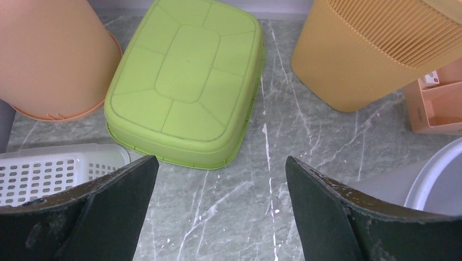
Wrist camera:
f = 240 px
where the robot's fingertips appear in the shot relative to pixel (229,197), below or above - above
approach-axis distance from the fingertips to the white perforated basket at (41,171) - 8.8cm
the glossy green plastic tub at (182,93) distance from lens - 41.7cm
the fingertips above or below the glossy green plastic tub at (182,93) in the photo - below
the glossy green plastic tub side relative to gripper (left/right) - left
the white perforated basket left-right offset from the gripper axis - 27.4cm left
